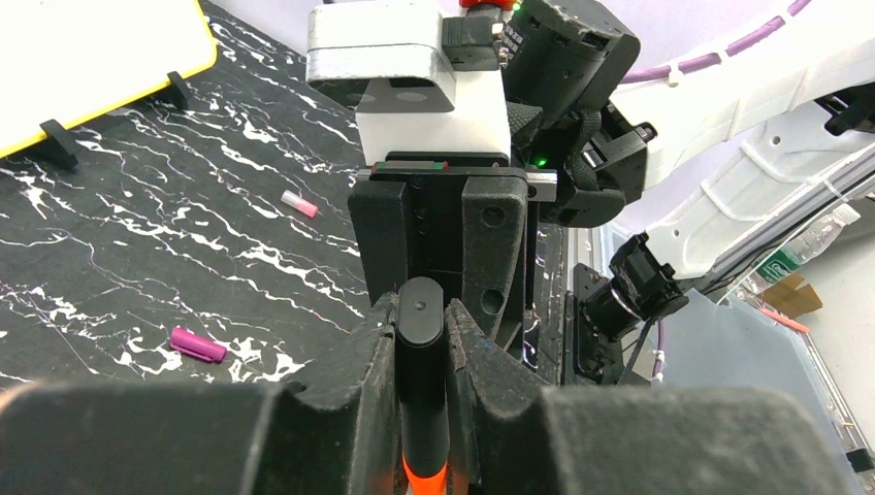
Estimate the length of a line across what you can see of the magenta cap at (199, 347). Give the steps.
Physical size ~ 4.2 cm
Edge pixels: (171, 335), (223, 359)
Size in the image = sqrt((223 - 171)**2 + (359 - 335)**2) = 57 px
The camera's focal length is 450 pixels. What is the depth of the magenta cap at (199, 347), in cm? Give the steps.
Depth = focal length * physical size / size in the image = 450 * 4.2 / 57 = 33.2 cm
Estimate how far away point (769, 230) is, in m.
0.712
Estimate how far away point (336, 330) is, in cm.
41.3
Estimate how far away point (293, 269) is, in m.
0.434
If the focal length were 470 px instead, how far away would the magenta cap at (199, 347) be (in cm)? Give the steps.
Depth = focal length * physical size / size in the image = 470 * 4.2 / 57 = 34.6 cm
